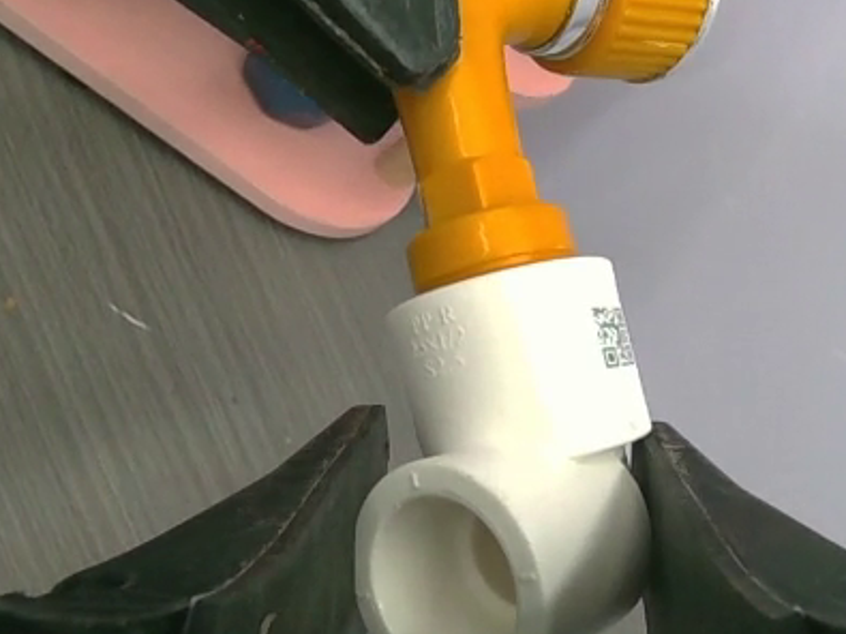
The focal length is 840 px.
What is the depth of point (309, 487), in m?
0.105
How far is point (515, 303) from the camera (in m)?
0.121
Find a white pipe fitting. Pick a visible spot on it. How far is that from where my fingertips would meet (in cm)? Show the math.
Where the fingertips would meet: pixel (505, 436), depth ≈ 14.9 cm
White pipe fitting: pixel (502, 545), depth ≈ 11.2 cm
Forward = object depth - fingertip depth = 11.2 - 14.9 = -3.7 cm
Right of the fingertips ≈ 0.0 cm
Down from the fingertips ≈ 1.0 cm
Distance = √(forward² + right² + down²) = √((-3.7)² + 0.0² + 1.0²) = 3.8 cm
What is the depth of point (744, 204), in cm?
62.2
